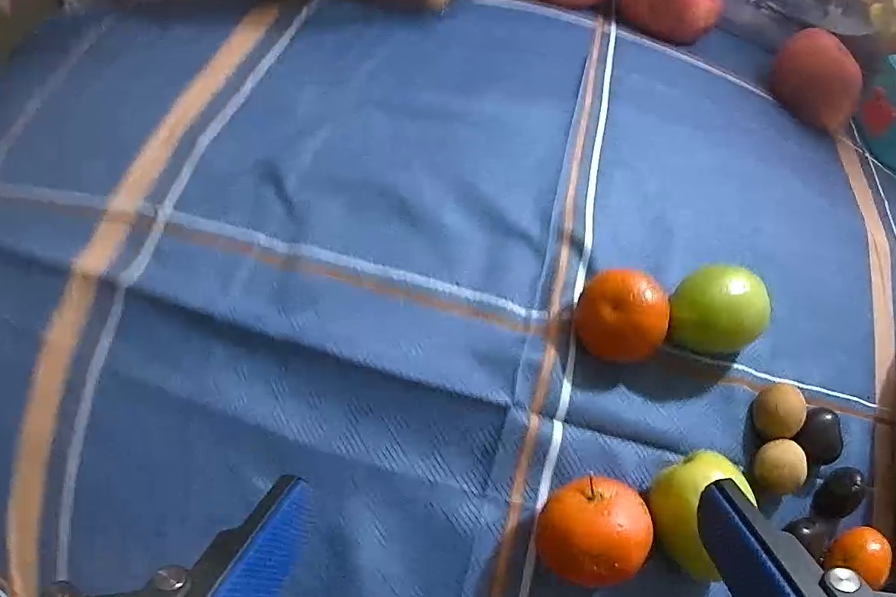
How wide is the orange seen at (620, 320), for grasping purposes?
It measures about 0.036 metres.
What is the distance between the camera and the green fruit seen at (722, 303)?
The depth is 0.167 metres.
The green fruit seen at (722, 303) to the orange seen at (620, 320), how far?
The distance is about 0.043 metres.
